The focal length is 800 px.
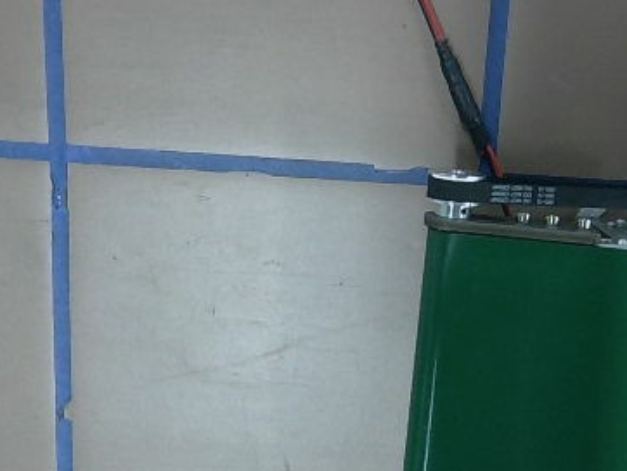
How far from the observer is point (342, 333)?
46.5 cm

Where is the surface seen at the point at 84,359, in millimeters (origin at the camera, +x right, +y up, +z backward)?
(-135, -73, -488)

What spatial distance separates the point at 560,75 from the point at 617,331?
0.14 m

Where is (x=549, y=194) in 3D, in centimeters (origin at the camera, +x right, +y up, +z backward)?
(11.3, 2.0, -37.7)

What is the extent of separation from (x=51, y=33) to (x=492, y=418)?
0.31 metres

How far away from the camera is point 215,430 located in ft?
1.60

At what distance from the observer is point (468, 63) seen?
42.5 cm

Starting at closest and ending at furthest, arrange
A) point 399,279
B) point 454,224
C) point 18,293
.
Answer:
1. point 454,224
2. point 399,279
3. point 18,293

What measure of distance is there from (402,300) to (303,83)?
13.3 cm

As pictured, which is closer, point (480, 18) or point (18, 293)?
point (480, 18)

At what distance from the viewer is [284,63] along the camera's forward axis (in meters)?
0.44

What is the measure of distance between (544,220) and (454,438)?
11.6 cm

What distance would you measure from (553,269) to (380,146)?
0.403 feet

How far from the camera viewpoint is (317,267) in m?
0.46

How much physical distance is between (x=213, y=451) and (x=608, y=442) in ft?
0.77

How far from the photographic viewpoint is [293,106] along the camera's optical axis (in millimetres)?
442

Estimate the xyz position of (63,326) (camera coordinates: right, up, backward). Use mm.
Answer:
(-146, -53, -485)

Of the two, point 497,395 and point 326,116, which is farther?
point 326,116

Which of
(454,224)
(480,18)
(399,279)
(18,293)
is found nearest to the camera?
(454,224)

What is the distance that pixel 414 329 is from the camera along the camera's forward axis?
459 mm

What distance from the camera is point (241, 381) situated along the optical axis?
0.48 metres

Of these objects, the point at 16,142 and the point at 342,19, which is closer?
the point at 342,19

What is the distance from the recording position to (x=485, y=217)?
379 mm
